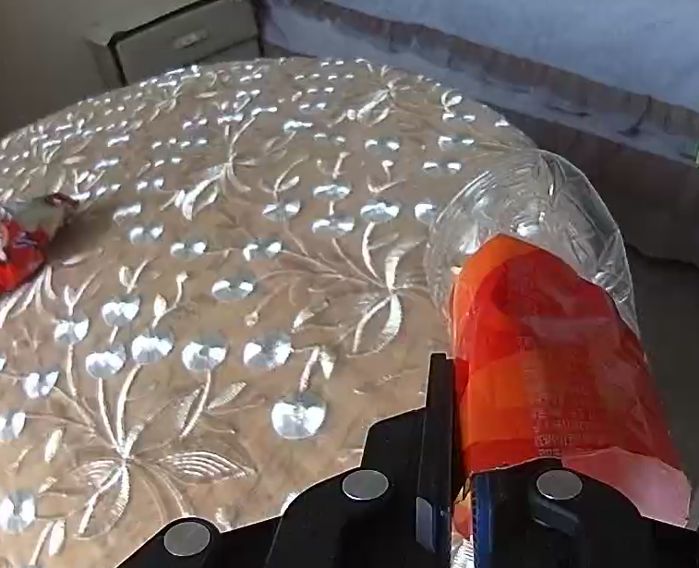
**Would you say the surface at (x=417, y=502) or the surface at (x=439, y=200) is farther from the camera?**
Farther: the surface at (x=439, y=200)

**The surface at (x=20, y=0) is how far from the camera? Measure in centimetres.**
I'd say 144cm.

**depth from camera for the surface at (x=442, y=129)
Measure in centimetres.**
39cm, roughly.

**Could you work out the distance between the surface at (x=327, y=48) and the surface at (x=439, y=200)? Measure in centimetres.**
124cm

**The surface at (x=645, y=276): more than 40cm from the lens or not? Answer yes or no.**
Yes.

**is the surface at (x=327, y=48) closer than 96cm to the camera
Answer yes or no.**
No.

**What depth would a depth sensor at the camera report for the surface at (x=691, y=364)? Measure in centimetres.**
Roughly 77cm from the viewpoint.

